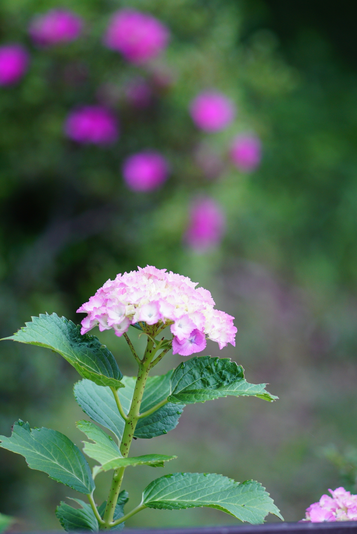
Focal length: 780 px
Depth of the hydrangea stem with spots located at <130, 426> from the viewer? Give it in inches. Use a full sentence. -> Along the camera's viewing axis, the hydrangea stem with spots located at <130, 426> is 30.5 in out.
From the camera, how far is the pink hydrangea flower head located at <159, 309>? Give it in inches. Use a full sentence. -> The z-distance from the camera to the pink hydrangea flower head located at <159, 309> is 29.2 in.
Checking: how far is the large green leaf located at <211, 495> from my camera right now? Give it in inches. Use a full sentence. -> The large green leaf located at <211, 495> is at a depth of 29.4 in.
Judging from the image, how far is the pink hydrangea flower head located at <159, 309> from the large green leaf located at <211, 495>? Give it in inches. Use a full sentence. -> The actual distance between the pink hydrangea flower head located at <159, 309> and the large green leaf located at <211, 495> is close to 7.3 in.
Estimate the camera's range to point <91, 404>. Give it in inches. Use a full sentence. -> The estimated depth of point <91, 404> from the camera is 31.8 in.
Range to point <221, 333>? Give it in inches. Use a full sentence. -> From where the picture was taken, point <221, 333> is about 30.6 in away.
